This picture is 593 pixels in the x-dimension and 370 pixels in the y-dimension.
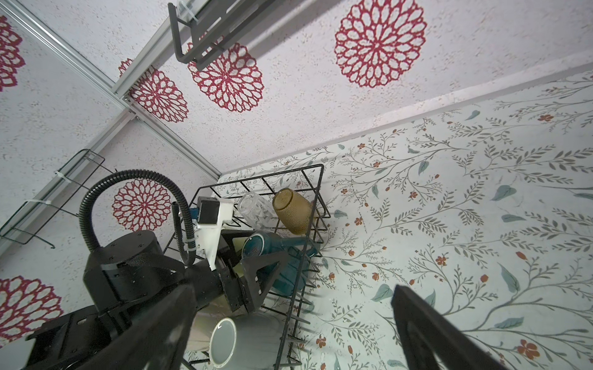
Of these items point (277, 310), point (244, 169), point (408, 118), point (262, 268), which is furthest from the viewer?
point (244, 169)

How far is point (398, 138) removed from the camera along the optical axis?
468mm

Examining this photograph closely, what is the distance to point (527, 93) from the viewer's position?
1.198ft

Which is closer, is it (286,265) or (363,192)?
(286,265)

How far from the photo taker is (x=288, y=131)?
652mm

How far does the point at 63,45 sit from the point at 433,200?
993 mm

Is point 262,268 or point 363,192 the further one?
point 363,192

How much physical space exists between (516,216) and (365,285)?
0.745 ft

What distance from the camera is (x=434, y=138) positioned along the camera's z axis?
0.416 m

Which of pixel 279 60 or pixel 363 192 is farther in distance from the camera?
pixel 279 60

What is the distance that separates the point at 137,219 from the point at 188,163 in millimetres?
264

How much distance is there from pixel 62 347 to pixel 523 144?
2.103 ft

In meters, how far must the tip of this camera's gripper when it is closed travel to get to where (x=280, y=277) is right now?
0.265

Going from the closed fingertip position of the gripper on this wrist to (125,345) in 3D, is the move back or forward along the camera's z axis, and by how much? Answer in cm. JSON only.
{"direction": "back", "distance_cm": 3.4}

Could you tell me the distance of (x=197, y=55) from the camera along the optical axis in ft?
1.382

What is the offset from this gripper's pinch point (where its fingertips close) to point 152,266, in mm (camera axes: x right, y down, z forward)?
(-158, 41, 137)

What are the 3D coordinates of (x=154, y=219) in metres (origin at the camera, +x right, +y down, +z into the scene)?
(-0.489, 0.128, 0.720)

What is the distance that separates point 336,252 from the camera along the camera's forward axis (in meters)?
0.399

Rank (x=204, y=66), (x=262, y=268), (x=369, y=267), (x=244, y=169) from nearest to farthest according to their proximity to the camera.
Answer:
(x=262, y=268) → (x=369, y=267) → (x=204, y=66) → (x=244, y=169)

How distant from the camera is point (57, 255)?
52.5 cm

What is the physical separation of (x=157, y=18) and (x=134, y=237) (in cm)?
48.6

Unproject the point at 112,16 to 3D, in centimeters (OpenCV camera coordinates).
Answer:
(-43.7, -36.9, 49.6)

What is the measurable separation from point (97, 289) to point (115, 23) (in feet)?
1.972

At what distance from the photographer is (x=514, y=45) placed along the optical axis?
1.210 ft

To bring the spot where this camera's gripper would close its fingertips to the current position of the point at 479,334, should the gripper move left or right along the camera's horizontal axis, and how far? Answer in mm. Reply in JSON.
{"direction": "right", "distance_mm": 219}

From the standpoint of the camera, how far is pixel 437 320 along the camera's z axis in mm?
70

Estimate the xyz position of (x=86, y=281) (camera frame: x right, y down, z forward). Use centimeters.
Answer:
(-21.1, 9.7, 21.0)
